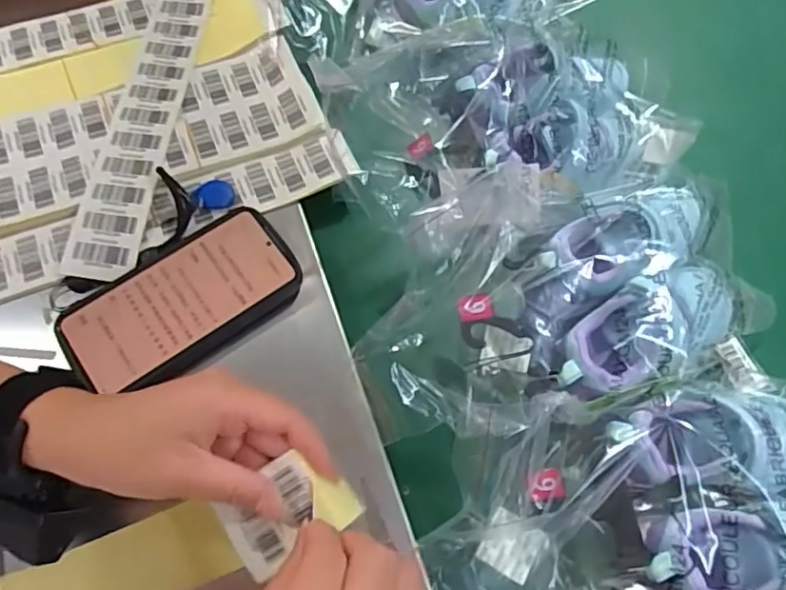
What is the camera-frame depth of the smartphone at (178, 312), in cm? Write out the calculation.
Edge pixels: (74, 371), (288, 246)
Real size across the line of sight ≈ 17.6 cm
Apparent size = √((288 - 74)² + (371 - 246)²) = 248 px
Focal length ≈ 610 px
Depth = focal length × real size / apparent size = 610 × 17.6 / 248 = 43.3 cm
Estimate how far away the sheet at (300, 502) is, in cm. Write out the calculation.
Edge pixels: (238, 556), (348, 483)
Real size across the line of sight ≈ 7.1 cm
Apparent size = √((348 - 238)² + (556 - 483)²) = 132 px
Depth = focal length × real size / apparent size = 610 × 7.1 / 132 = 32.8 cm
